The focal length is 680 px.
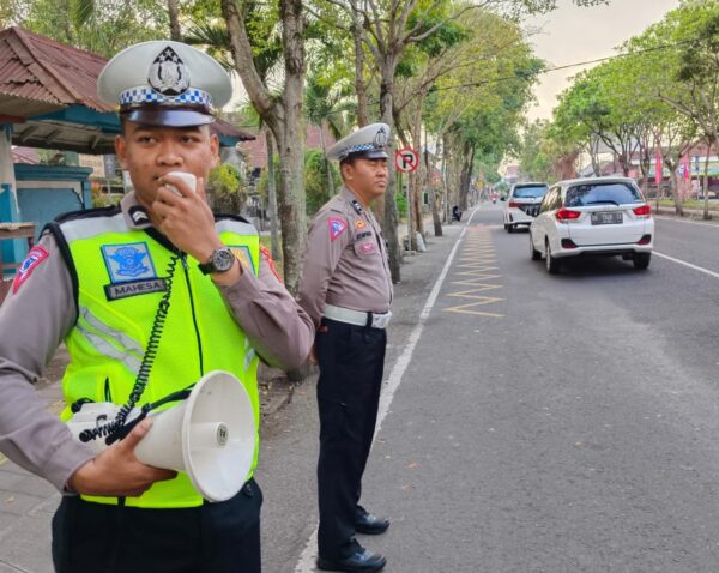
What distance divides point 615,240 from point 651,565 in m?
9.84

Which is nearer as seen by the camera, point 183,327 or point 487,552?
point 183,327

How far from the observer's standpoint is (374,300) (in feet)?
10.8

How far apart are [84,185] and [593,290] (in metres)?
8.19

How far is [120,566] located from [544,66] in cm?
3610

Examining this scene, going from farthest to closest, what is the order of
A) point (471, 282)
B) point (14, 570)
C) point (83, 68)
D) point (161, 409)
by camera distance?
point (471, 282) > point (83, 68) > point (14, 570) > point (161, 409)

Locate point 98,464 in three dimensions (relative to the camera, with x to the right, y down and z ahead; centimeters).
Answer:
(-48, 33, 125)

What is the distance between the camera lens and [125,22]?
16.1 meters

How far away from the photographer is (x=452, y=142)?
45.3 m

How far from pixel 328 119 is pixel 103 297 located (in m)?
28.4

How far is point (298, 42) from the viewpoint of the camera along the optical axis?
7000 millimetres

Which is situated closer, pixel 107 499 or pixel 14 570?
pixel 107 499

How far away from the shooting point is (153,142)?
1463 millimetres

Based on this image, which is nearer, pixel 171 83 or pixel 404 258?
pixel 171 83

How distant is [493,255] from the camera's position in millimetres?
18188

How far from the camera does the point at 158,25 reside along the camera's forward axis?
16.2 meters

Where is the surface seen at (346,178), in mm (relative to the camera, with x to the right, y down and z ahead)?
(-64, -554, 3475)

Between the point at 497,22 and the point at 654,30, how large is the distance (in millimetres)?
9139

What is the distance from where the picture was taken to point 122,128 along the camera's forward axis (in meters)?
1.53

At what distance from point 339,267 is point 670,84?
29.5 m

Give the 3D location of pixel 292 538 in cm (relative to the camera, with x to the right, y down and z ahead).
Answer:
(-34, 128, 346)

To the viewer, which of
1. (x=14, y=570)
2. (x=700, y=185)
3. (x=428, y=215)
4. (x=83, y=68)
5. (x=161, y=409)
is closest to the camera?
(x=161, y=409)

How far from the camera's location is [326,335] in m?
3.22
